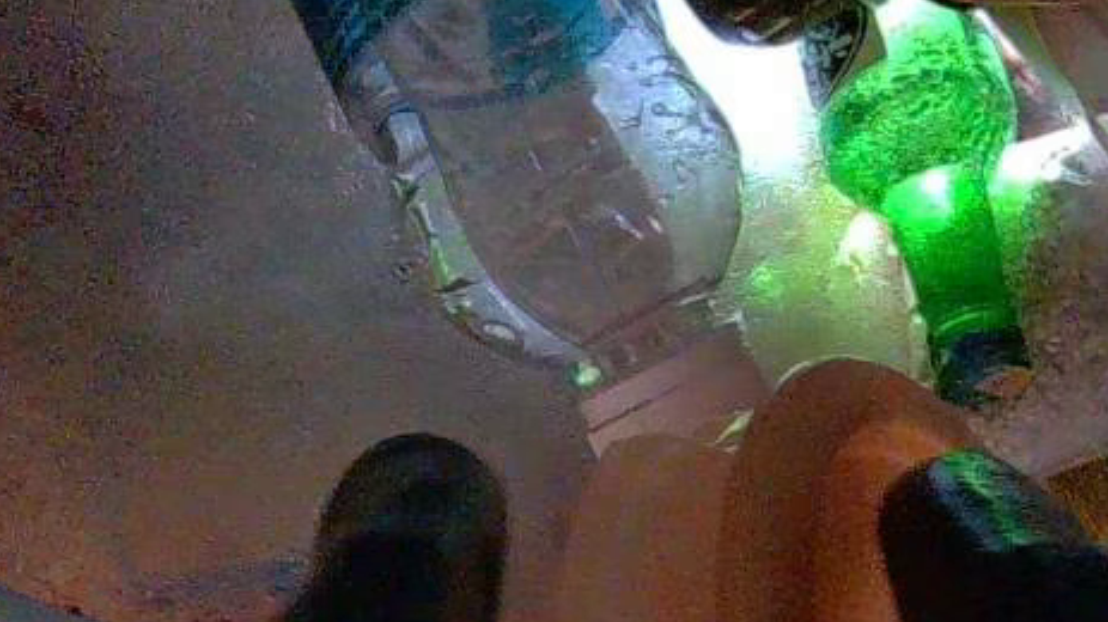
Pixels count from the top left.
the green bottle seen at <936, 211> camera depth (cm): 31.0
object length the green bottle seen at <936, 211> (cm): 7.8
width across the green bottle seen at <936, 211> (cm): 2.7
